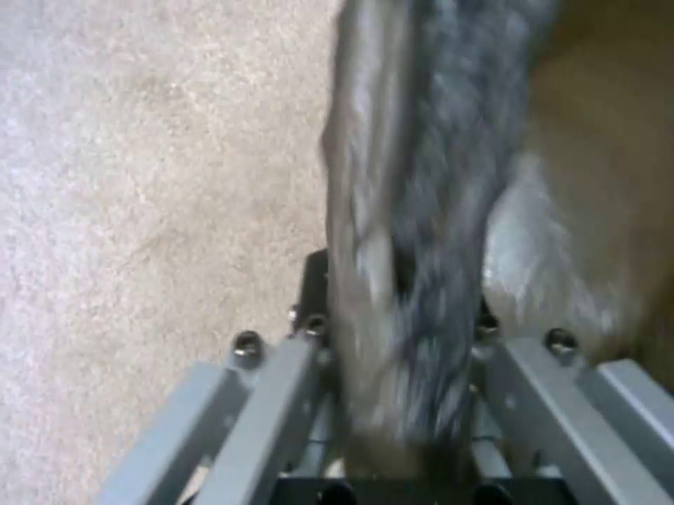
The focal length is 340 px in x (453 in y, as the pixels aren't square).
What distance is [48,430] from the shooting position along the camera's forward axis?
23.8cm

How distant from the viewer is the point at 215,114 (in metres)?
0.32

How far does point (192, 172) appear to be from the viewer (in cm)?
29.8

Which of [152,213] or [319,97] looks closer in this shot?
[152,213]

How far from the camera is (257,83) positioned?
0.33 meters

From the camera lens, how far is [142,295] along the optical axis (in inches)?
10.54

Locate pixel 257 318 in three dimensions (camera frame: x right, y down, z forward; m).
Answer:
(-0.063, 0.038, 0.275)

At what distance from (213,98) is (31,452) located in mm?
245

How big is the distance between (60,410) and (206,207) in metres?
0.15

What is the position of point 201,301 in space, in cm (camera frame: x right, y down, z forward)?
(-10.7, 2.8, 27.3)

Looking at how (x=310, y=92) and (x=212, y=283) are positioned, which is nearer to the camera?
(x=212, y=283)

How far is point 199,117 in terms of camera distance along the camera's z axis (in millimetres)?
313

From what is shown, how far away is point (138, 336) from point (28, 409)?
3.02 inches

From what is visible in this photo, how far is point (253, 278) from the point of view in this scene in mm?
282

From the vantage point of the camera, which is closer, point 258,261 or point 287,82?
point 258,261

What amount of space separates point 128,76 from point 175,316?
0.18 metres

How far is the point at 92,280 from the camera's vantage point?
0.872 ft
